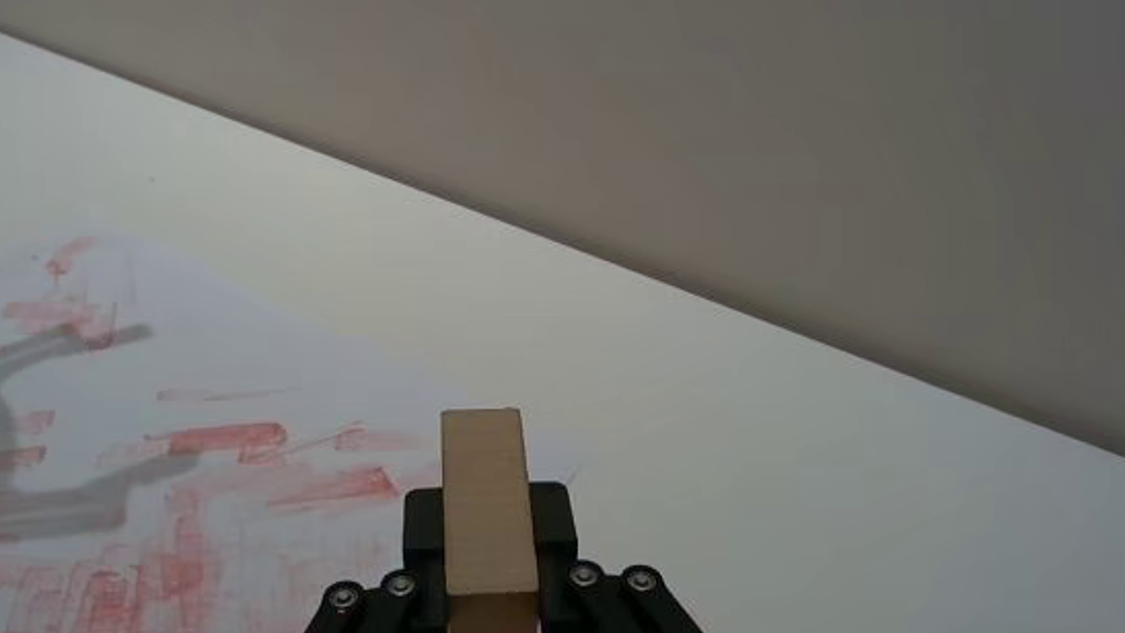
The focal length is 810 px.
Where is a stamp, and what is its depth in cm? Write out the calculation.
Location: (486, 518)
Opposite edges: (442, 541), (534, 536)
Size in the image = √((534 − 442)² + (541 − 536)²) = 92 px
True size ≈ 1.7 cm
Distance from the camera = focal length × true size ÷ size in the image = 810 × 1.7 ÷ 92 = 15.0 cm
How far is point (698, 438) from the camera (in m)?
0.313
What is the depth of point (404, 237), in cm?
42.8
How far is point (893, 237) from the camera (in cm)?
35.1
